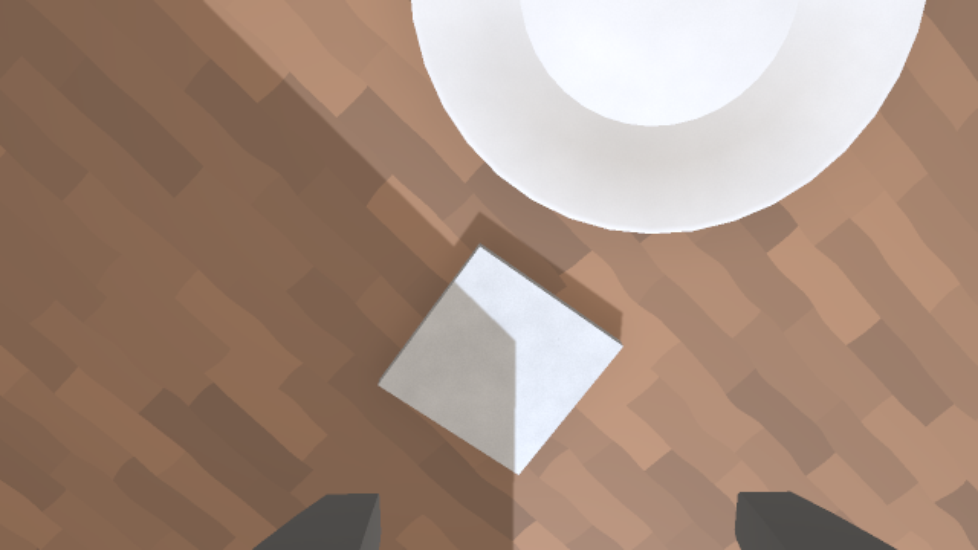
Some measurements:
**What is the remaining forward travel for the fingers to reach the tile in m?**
0.251 metres

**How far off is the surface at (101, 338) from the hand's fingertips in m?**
0.327 metres

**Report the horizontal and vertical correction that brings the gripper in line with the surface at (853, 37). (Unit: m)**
0.146 metres right, 0.077 metres up

